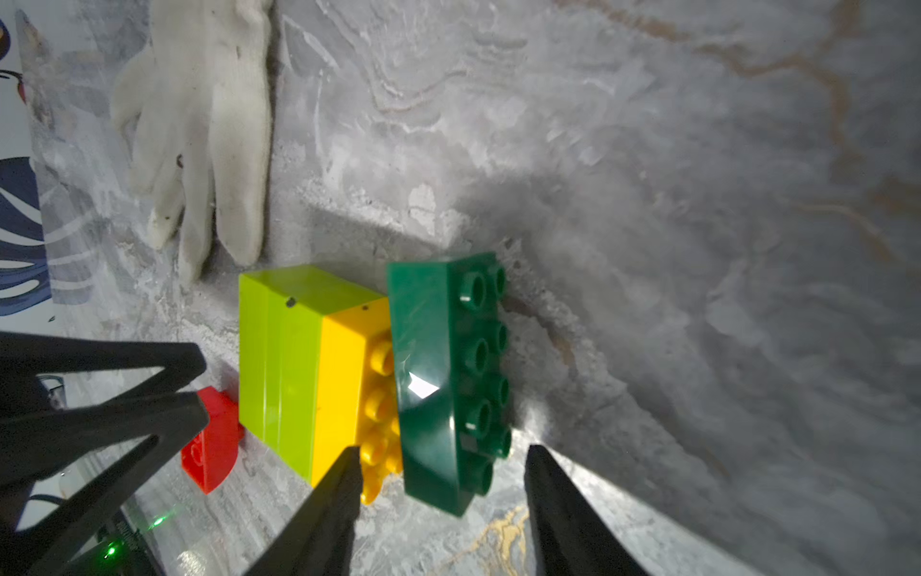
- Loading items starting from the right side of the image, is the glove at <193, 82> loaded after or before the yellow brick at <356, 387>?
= after
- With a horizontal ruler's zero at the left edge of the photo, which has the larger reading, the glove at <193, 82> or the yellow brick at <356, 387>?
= the yellow brick
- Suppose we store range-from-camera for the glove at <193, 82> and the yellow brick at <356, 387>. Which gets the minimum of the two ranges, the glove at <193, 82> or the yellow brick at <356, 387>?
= the yellow brick
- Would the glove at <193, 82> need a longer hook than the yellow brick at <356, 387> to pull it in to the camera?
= yes
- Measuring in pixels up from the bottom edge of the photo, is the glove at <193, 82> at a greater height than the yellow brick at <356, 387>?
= yes
